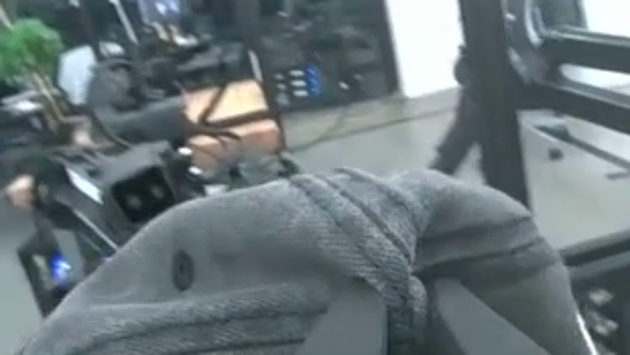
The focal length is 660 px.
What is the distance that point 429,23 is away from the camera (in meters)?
4.515

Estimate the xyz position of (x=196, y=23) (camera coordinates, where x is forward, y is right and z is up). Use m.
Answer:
(3.445, -0.606, 0.791)

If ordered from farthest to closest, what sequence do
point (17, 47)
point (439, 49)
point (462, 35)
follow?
point (439, 49)
point (17, 47)
point (462, 35)

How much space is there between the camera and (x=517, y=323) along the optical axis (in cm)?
11.1

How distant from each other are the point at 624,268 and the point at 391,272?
2.296 feet

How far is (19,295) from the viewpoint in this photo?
10.964ft

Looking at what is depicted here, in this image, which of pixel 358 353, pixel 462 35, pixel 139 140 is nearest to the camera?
pixel 358 353

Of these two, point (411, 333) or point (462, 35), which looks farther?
point (462, 35)

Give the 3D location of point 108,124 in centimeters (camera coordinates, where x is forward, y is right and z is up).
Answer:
(53.0, -16.2, 4.1)

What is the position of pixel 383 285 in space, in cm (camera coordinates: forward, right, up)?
(9.9, 1.0, -1.6)

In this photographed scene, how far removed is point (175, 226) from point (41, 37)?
2.109 metres

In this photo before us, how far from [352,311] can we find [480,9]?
57.2cm

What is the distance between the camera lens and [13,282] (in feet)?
11.610

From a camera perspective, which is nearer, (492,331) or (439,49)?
(492,331)

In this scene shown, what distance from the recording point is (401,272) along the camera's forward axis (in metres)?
0.100

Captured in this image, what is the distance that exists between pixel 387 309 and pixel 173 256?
1.58 inches

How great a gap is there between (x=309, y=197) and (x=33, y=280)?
2674 mm

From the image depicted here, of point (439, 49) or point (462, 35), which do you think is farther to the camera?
point (439, 49)

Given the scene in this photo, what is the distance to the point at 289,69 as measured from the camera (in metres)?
2.374

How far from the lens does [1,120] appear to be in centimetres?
426.9

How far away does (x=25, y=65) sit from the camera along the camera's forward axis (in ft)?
6.599

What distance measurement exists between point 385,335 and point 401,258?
0.020 metres

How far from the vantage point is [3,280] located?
141.54 inches
